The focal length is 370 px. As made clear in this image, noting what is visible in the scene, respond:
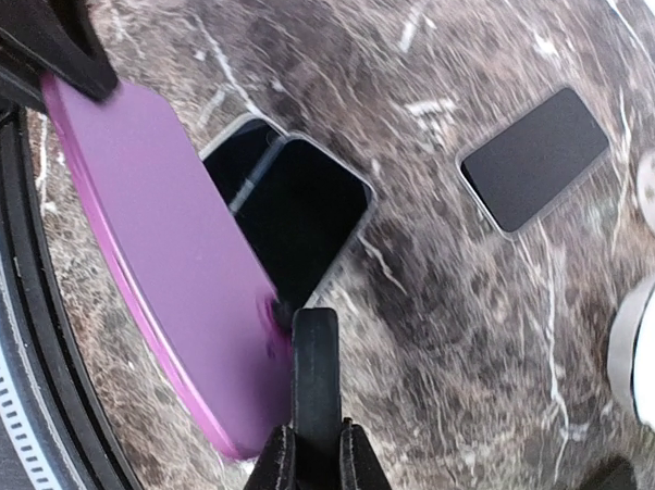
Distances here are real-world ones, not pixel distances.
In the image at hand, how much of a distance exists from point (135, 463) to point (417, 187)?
0.971ft

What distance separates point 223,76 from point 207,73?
0.014 meters

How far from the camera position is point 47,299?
0.782 ft

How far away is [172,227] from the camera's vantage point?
0.363 ft

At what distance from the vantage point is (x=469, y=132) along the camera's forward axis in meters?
0.255

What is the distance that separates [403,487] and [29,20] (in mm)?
326

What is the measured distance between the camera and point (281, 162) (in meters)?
0.226

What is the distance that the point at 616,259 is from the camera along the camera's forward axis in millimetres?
250

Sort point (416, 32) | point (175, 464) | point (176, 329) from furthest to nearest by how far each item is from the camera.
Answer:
1. point (416, 32)
2. point (175, 464)
3. point (176, 329)

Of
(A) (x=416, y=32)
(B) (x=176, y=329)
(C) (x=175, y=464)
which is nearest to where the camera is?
(B) (x=176, y=329)

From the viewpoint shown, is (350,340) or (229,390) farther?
(350,340)

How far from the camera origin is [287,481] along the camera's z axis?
65mm

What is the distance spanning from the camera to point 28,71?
85 millimetres

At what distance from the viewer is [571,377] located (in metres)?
0.240

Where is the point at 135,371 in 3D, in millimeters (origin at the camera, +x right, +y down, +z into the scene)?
(-138, 91, 234)

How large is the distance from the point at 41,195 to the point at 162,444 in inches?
8.78

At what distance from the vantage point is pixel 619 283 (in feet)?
0.813

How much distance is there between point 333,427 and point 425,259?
0.179m

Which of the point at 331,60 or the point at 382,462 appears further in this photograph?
the point at 331,60

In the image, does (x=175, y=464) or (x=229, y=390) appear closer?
(x=229, y=390)

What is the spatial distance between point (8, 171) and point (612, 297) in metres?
0.535

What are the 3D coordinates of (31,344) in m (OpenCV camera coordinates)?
(-0.245, 0.082, 0.233)

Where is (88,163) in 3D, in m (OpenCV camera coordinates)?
(-0.068, -0.024, 0.089)
